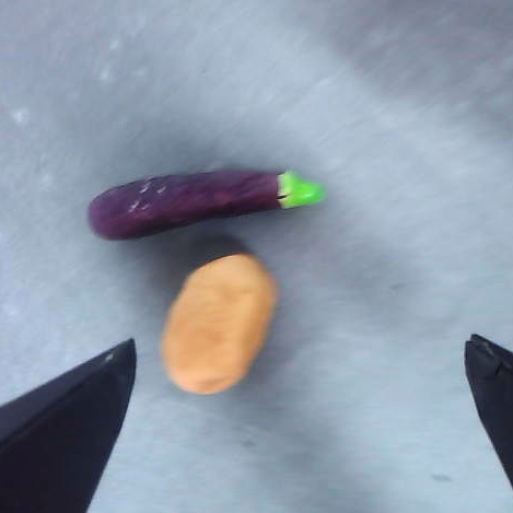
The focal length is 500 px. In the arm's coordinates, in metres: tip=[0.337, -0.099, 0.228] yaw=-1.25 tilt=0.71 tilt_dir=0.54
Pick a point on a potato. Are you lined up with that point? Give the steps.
Potato: at (219, 324)
Going straight down, the gripper lands at: (362, 396)
Gap right in the picture ≈ -0.080 m
Gap up in the picture ≈ 0.040 m
Picture right, in the arm's axes = (cos(yaw), sin(yaw)) = (cos(-1.25), sin(-1.25)) = (0.315, -0.949)
Picture up, in the arm's axes = (-sin(yaw), cos(yaw)) = (0.949, 0.315)
Move = gap right × picture right + gap up × picture up = -0.080 × (0.315, -0.949) + 0.040 × (0.949, 0.315) = (0.013, 0.089) m
New position = tip + move = (0.337, -0.099) + (0.013, 0.089) = (0.350, -0.010) m
Distance to move = √(0.013² + 0.089²) = 0.090 m
Lined up (within 0.02 m)? 0.090 ≥ 0.02, so no
